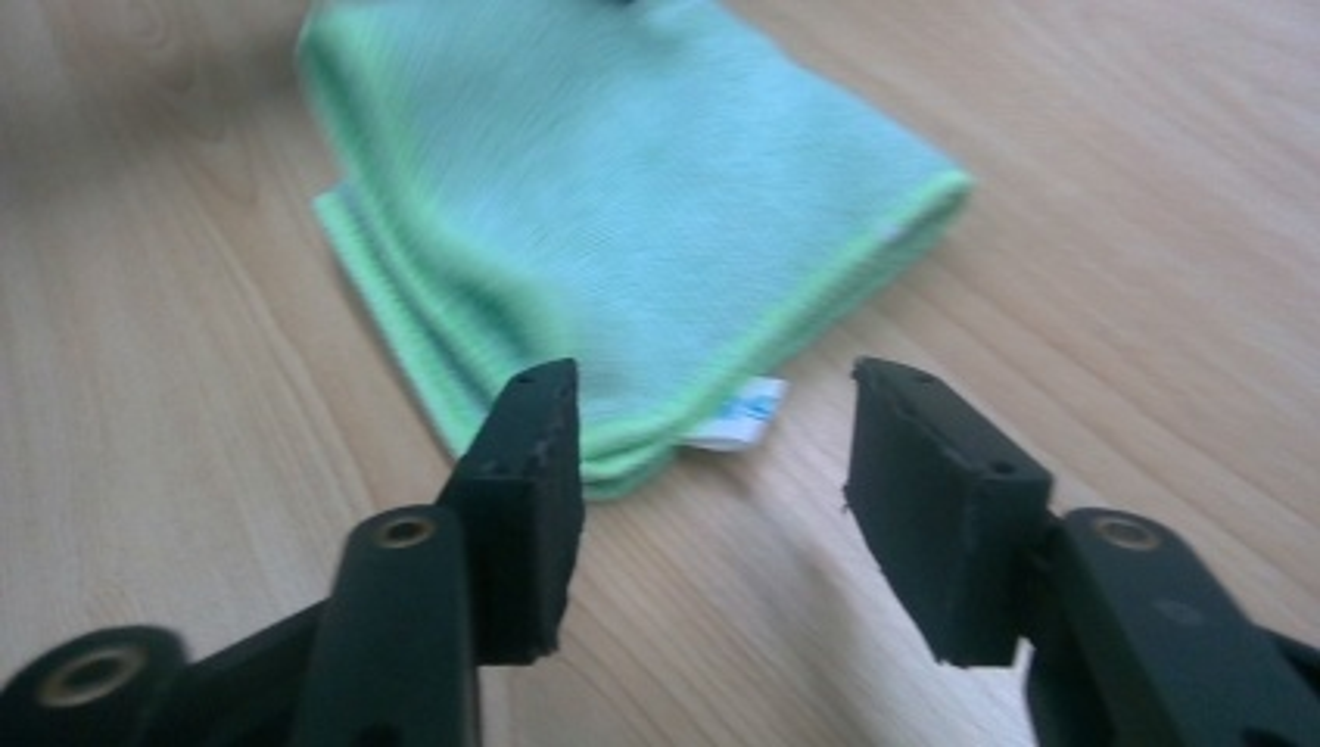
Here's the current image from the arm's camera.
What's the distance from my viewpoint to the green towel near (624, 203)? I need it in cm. 18 cm
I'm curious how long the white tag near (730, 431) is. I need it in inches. 1 in
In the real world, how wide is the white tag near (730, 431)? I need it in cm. 1 cm
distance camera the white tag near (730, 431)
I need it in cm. 15 cm
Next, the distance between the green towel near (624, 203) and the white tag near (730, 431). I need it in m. 0.07 m
